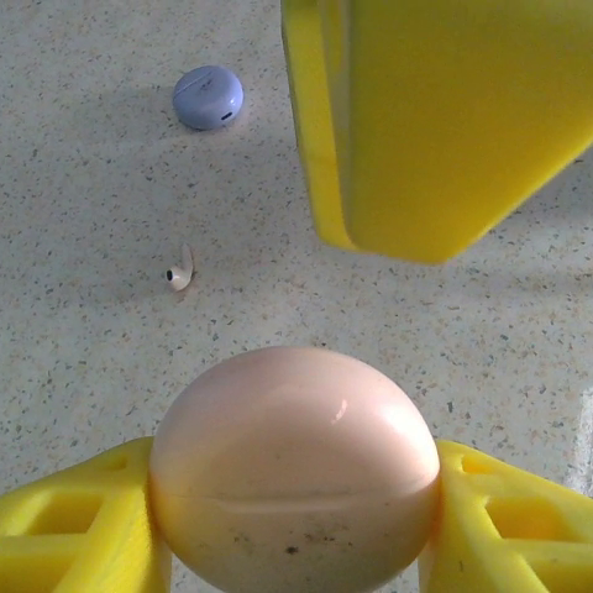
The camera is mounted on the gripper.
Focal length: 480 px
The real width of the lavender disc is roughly 4.9 cm.
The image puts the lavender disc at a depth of 32.5 cm.
